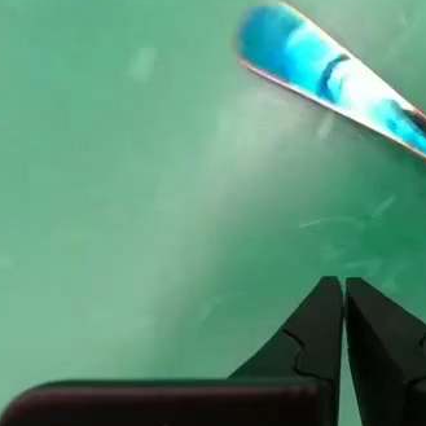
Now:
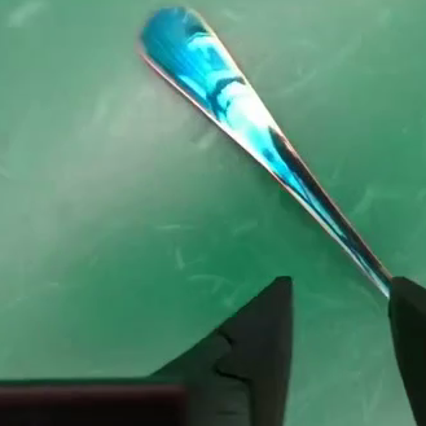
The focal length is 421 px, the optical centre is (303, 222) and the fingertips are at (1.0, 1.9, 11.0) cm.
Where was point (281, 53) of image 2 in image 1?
[377, 10]
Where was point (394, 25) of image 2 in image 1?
out of view
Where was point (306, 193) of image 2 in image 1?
out of view
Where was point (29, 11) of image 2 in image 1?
[149, 59]
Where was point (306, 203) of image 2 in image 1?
out of view
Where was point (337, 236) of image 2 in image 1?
out of view
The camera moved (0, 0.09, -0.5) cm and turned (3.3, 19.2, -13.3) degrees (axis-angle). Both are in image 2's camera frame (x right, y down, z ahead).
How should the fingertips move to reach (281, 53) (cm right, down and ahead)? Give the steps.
Match in image 1: (377, 10)
Lens distortion: small
Without the rotation = (377, 10) rotated by (-3.3, -19.2, 13.3) degrees = (278, 49)
Parallax in y = 49 - 53 = -4 px, too small to triangulate
Estimated depth ~ 12.5 cm
Right of the camera = (x - centre x) * depth / focal length = (281 - 303) * 12.5 / 421 = -0.7 cm
Down from the camera = (y - centre y) * depth / focal length = (53 - 222) * 12.5 / 421 = -5.0 cm
Offset = (right, down, depth) - fingertips = (-0.7, -5.0, 12.5) - (1.0, 1.9, 11.0) = (-1.7, -6.9, 1.5) cm
Between the fingers? no
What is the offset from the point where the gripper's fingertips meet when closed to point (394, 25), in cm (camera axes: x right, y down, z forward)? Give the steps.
Match in image 1: out of view, so can't triangulate
Estimated depth ~ 13.0 cm
Right of the camera = (x - centre x) * depth / focal length = (394 - 303) * 13.0 / 421 = 2.8 cm
Down from the camera = (y - centre y) * depth / focal length = (25 - 222) * 13.0 / 421 = -6.1 cm
Offset = (right, down, depth) - fingertips = (2.8, -6.1, 13.0) - (1.0, 1.9, 11.0) = (1.8, -8.0, 2.0) cm
Between the fingers? no
